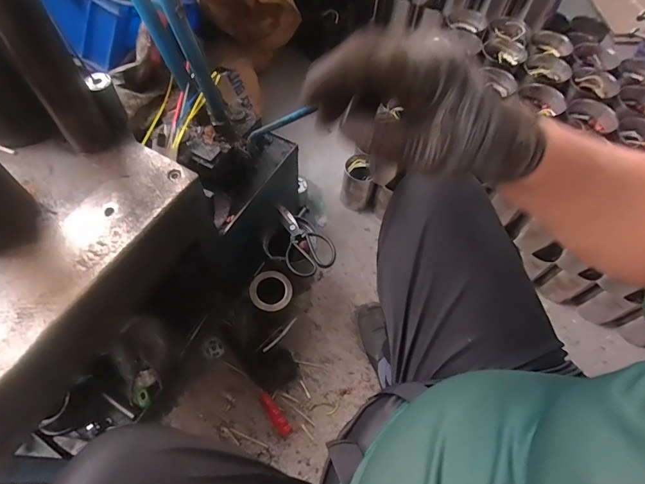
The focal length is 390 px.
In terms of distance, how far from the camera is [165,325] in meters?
0.800

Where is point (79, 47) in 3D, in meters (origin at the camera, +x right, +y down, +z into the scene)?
(-0.477, -0.381, 0.744)

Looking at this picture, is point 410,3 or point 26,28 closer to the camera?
point 26,28

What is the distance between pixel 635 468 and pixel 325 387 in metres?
0.701

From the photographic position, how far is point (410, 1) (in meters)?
1.424

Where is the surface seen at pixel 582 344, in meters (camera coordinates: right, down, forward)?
(0.600, 0.238, 0.941)

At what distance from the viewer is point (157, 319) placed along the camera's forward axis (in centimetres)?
78.7

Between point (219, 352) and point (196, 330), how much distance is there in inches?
3.29

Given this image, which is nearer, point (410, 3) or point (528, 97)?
point (528, 97)

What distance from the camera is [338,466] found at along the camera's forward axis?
15.49 inches

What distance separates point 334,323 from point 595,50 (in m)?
0.804

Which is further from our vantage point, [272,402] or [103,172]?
[272,402]

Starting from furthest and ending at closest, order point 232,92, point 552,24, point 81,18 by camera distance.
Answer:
point 552,24, point 232,92, point 81,18

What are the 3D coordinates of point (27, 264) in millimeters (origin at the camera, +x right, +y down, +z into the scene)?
(-378, 29, 484)

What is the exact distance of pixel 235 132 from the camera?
74.6 cm

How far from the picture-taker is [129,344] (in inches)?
30.04

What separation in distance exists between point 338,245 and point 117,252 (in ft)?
2.087

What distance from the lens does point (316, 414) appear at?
822mm

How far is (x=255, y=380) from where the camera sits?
2.752 feet

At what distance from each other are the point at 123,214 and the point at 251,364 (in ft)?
1.469

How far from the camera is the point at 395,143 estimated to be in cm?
24.6

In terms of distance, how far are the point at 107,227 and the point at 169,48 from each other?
0.313 m

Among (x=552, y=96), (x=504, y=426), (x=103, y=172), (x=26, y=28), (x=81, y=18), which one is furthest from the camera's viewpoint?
(x=552, y=96)
